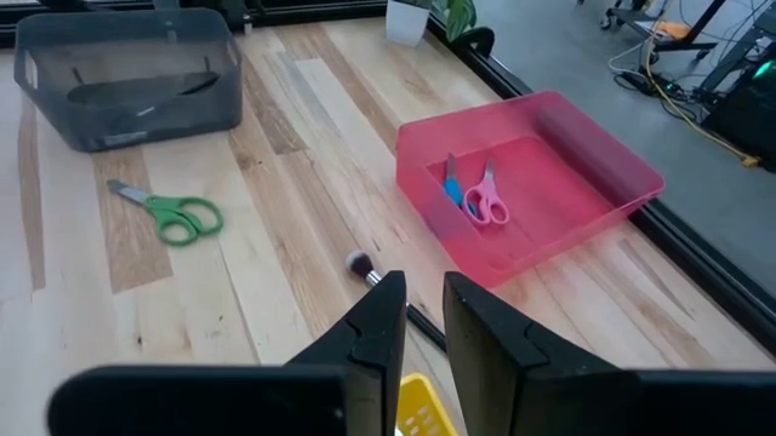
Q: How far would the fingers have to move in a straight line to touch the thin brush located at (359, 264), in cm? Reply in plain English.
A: Straight-line range from the fingertips to the thin brush located at (359, 264): 25.9 centimeters.
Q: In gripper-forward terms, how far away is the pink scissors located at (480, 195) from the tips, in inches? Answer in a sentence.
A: Along the gripper's pointing direction, the pink scissors located at (480, 195) lies ahead of the fingertips by 13.5 inches.
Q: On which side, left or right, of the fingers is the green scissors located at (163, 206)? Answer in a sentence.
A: To grasp the green scissors located at (163, 206), the jaws have to slide left.
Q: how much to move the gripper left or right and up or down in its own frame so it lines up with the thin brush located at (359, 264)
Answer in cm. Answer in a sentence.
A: To line the gripper up with the thin brush located at (359, 264) in its own frame, it should move 3.7 centimeters left and 11.1 centimeters down.
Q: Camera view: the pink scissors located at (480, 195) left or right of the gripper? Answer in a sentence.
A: Horizontally, the pink scissors located at (480, 195) is offset from the gripper to the right.
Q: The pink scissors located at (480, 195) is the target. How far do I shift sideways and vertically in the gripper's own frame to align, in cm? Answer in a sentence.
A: Aligning the claw with the pink scissors located at (480, 195) in gripper coordinates takes 9.6 centimeters right and 7.8 centimeters down.
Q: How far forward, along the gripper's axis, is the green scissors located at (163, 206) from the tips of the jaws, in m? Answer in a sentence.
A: Projected onto the approach axis, the distance from the fingertips to the green scissors located at (163, 206) comes to 0.263 meters.
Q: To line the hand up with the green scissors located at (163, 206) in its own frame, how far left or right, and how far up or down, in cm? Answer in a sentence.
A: To center the green scissors located at (163, 206) on the tool axis, the gripper moves 22.9 centimeters left and 6.5 centimeters down.
